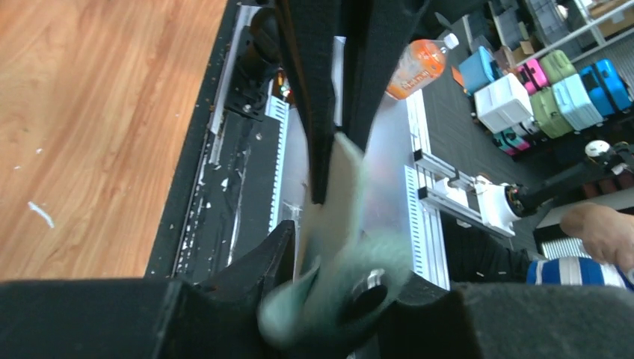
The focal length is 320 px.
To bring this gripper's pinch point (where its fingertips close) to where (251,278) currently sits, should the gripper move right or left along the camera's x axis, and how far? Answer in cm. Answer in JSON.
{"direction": "left", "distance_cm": 1.7}

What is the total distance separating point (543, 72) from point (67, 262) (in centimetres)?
463.0

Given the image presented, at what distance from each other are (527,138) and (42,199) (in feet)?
14.634

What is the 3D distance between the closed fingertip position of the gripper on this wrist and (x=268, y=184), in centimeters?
37.7

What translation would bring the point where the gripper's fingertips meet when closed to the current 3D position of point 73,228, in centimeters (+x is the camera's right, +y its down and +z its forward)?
(-26.4, 3.0, 19.0)

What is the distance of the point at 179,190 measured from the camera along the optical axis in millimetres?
429

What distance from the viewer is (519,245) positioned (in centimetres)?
330.6

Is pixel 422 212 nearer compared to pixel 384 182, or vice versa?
pixel 384 182

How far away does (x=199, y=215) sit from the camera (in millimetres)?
431

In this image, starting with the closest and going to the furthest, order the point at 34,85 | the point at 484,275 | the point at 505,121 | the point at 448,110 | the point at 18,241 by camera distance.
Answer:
the point at 18,241 < the point at 34,85 < the point at 484,275 < the point at 448,110 < the point at 505,121

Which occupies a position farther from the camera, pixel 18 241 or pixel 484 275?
pixel 484 275

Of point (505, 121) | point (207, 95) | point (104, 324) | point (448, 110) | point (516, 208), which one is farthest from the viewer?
point (505, 121)

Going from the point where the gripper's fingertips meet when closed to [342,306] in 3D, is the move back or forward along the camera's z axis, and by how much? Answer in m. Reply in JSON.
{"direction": "back", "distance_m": 0.079}

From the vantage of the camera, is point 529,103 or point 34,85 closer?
point 34,85

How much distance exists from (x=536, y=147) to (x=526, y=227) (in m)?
1.029

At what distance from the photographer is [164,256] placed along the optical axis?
389 mm

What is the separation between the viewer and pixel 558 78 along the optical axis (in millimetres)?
3574

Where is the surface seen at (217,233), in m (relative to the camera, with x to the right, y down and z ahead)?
(-0.142, 0.069, 0.438)

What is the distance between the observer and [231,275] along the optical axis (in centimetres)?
8.2

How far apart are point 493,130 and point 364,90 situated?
416.7cm

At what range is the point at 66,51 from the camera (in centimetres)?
39.6

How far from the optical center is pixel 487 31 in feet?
14.636

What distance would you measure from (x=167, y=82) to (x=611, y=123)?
4357mm

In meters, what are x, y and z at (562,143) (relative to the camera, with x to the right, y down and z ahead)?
(2.799, -0.462, 3.724)

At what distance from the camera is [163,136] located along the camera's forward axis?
0.437 metres

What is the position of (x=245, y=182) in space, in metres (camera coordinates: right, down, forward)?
(-0.117, -0.001, 0.491)

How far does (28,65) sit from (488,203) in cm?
99.7
